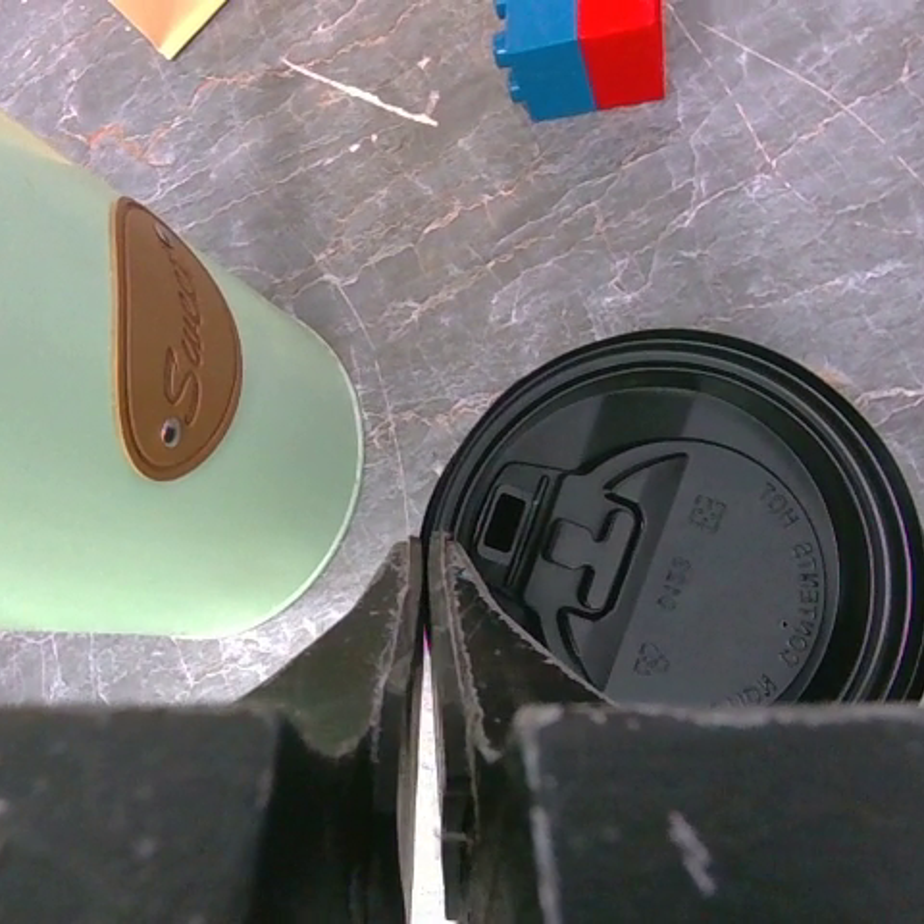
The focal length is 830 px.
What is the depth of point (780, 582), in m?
0.159
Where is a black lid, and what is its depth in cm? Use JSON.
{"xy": [674, 505], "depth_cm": 16.6}
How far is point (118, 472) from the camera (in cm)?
15.3
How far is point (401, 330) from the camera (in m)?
0.247
